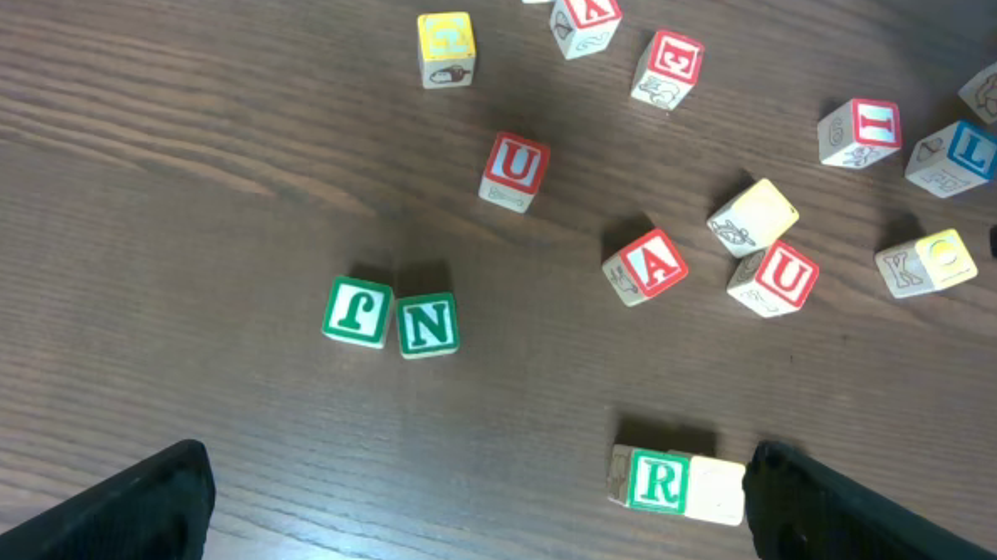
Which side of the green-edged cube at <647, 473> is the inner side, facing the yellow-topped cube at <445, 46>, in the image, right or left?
left

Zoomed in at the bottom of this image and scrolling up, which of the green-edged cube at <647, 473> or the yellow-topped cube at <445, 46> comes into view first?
the green-edged cube

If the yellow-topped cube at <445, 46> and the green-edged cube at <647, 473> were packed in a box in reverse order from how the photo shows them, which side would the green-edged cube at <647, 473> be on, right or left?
left

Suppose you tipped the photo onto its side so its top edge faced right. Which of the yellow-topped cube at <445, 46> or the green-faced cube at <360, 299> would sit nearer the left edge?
the green-faced cube

